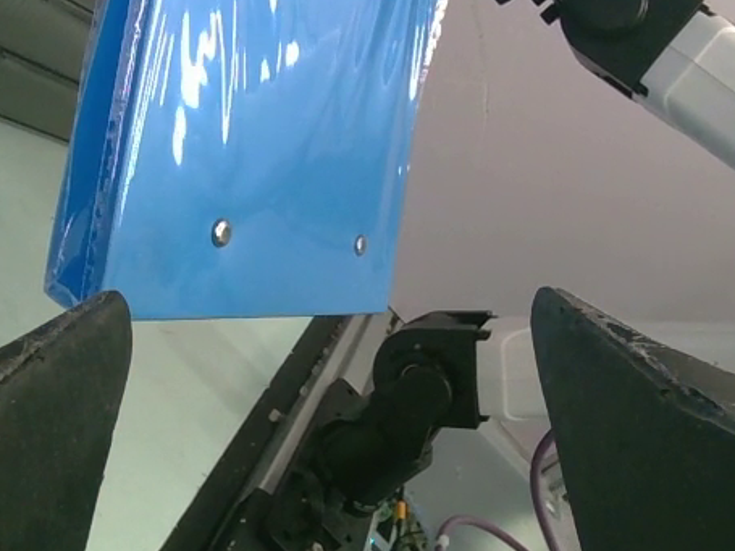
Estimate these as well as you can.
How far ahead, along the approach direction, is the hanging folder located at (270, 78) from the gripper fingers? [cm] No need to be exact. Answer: About 8 centimetres.
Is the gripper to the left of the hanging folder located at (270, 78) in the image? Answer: No.
